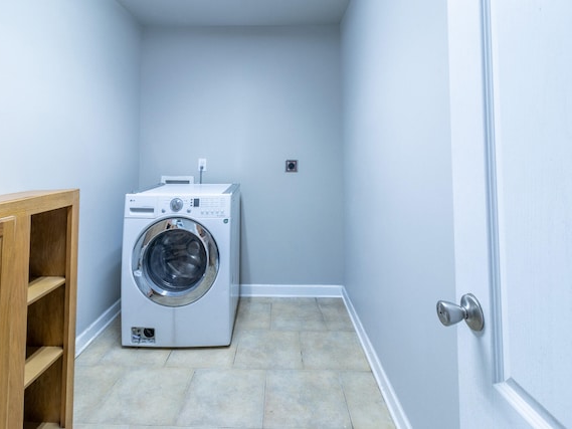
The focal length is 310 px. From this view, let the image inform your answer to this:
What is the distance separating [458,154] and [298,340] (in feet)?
5.80

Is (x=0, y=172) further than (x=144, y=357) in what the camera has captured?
No

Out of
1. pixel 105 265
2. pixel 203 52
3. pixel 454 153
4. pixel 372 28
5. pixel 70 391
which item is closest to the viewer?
pixel 454 153

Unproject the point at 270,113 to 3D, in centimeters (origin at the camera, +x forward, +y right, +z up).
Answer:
(273, -14, 90)

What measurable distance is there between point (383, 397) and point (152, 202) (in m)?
1.65

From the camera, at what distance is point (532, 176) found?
423 millimetres

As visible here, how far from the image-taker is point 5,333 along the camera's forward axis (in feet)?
2.69

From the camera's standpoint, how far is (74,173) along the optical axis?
5.89 feet

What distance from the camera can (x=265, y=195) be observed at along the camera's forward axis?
2.78 metres

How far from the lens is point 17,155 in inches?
54.0

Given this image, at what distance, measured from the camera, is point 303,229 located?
9.23ft

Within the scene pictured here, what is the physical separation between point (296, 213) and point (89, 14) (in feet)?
6.70

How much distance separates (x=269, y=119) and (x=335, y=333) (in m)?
1.84

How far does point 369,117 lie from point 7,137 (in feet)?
5.92

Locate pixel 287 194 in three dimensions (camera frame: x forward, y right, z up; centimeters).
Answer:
(279, 0, 18)

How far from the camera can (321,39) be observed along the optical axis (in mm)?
2729

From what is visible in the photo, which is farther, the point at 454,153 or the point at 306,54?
the point at 306,54

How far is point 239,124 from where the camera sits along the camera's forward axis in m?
2.73

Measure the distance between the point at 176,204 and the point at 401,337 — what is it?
1412mm

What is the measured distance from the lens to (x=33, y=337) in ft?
3.91

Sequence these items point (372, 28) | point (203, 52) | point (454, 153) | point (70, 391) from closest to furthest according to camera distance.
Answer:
point (454, 153)
point (70, 391)
point (372, 28)
point (203, 52)

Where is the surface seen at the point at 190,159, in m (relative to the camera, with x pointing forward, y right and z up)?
(2.73, -0.86, 0.50)

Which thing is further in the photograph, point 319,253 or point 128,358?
point 319,253
